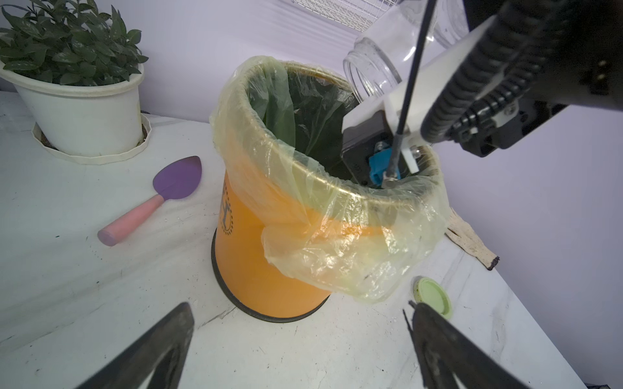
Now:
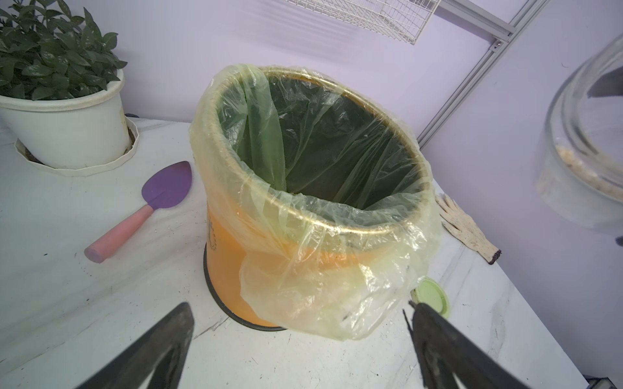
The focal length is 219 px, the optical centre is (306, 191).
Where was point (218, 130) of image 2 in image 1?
[247, 104]
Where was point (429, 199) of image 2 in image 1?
[439, 182]
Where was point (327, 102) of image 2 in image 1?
[339, 99]
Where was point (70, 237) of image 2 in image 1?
[82, 221]
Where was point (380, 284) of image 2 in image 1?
[399, 247]
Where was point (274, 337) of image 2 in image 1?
[282, 328]
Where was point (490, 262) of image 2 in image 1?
[488, 267]
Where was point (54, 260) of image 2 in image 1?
[66, 242]
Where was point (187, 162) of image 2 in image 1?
[197, 157]
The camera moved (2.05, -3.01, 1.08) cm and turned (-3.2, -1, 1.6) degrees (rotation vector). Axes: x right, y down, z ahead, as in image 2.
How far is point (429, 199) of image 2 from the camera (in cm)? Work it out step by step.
In image 1: (439, 182)
Lens distortion: small
Without the rotation = (439, 182) rotated by (3.2, 1, -1.6) degrees = (444, 166)
Disparity in y = 166 - 199 = -33 px
Pixels from centre = 166 - 191 = -25 px
Depth = (focal length × move down - pixels from centre × move ahead) / disparity = (219 × (-3.01) - (-25) × 1.08) / (-33) = (-659.19 - (-27)) / (-33) = -632.19 / (-33) = 19.2 cm
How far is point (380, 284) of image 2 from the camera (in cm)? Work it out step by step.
In image 1: (399, 247)
Lens distortion: small
Without the rotation = (399, 247) rotated by (3.2, 1, -1.6) degrees = (404, 232)
Disparity in y = 232 - 284 = -52 px
Pixels from centre = 232 - 191 = 41 px
Depth = (focal length × move down - pixels from centre × move ahead) / disparity = (219 × (-3.01) - 41 × 1.08) / (-52) = (-659.19 - 44.28) / (-52) = -703.47 / (-52) = 13.5 cm
